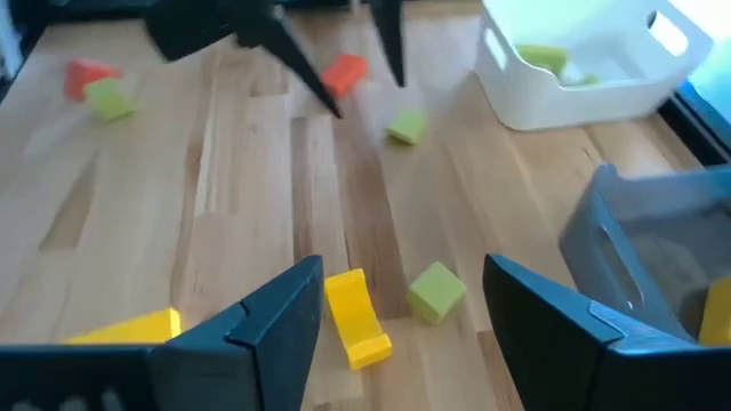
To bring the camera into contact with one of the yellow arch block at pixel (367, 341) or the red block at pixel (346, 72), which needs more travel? The red block
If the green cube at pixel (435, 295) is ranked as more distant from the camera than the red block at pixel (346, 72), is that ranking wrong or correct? Wrong
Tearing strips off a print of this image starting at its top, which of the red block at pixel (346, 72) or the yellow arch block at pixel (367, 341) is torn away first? The red block
